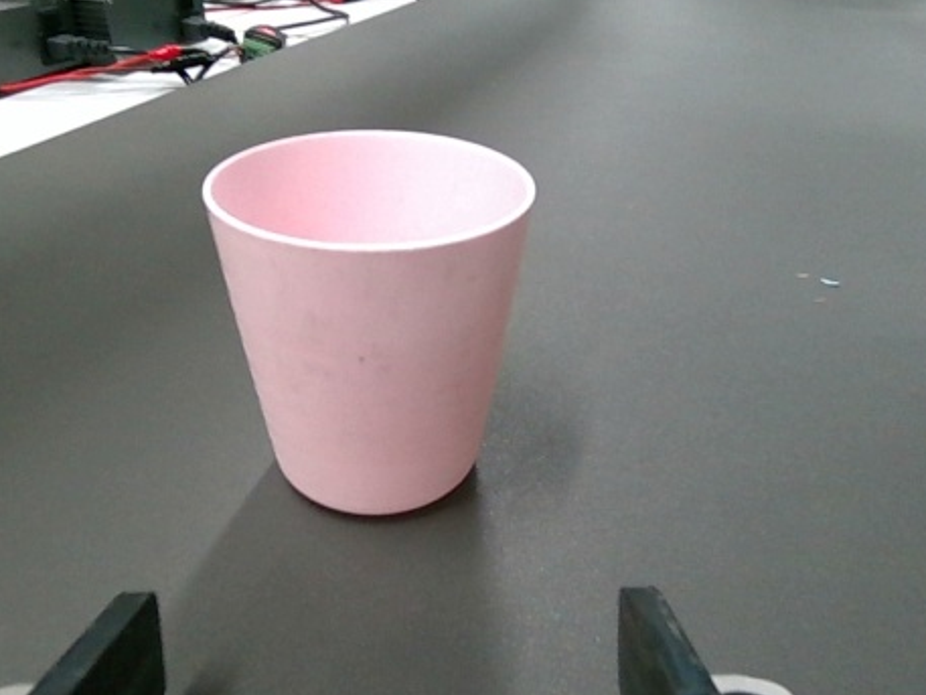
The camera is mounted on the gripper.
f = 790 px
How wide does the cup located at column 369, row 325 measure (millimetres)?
65 millimetres
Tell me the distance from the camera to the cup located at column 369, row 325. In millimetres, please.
163 millimetres
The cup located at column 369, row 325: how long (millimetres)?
100 millimetres
